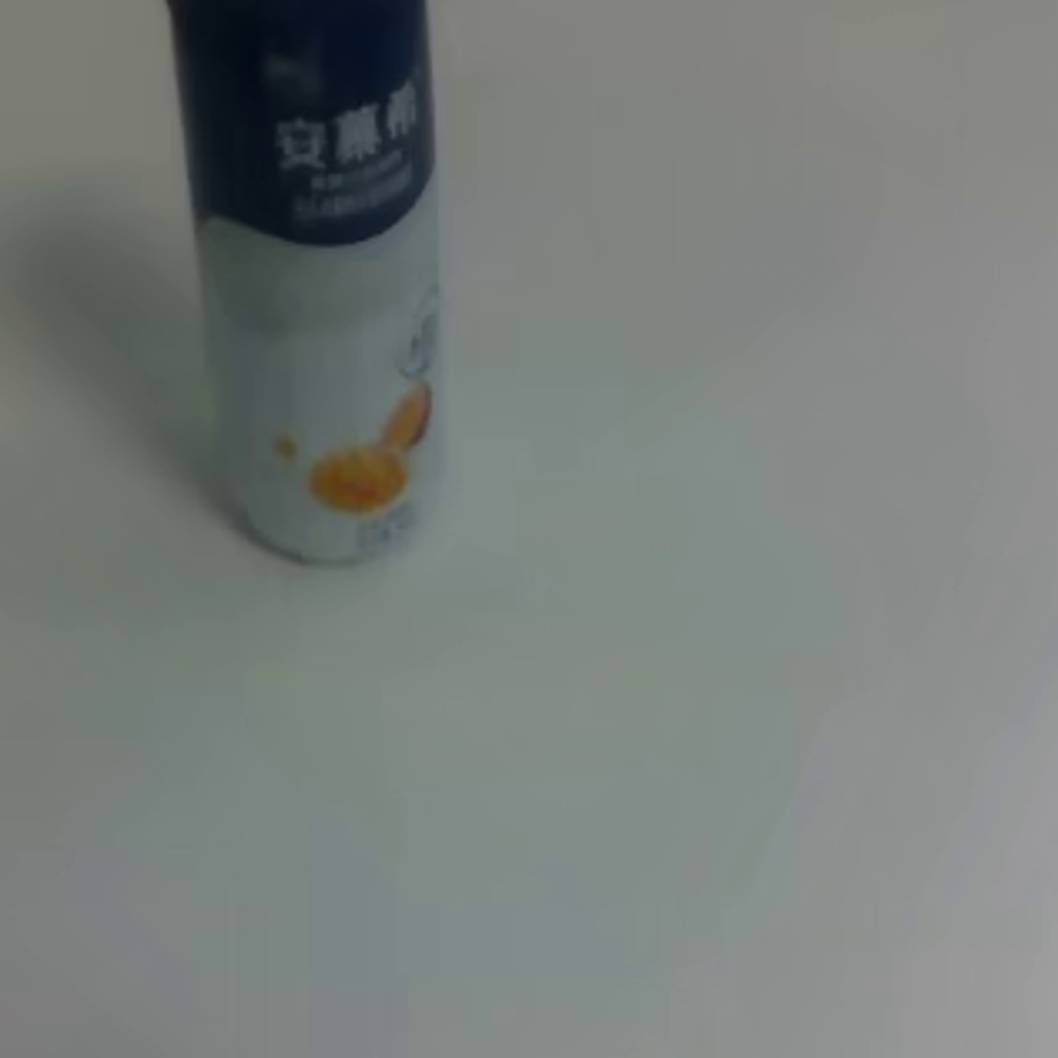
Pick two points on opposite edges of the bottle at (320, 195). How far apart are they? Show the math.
Physical size ~ 4.5 cm
Edges: (191, 198), (432, 194)
Apparent size = sqrt((432 - 191)**2 + (198 - 194)**2) = 241 px
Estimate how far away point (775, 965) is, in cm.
40.8
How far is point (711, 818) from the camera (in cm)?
42.6
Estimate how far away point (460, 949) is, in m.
0.41
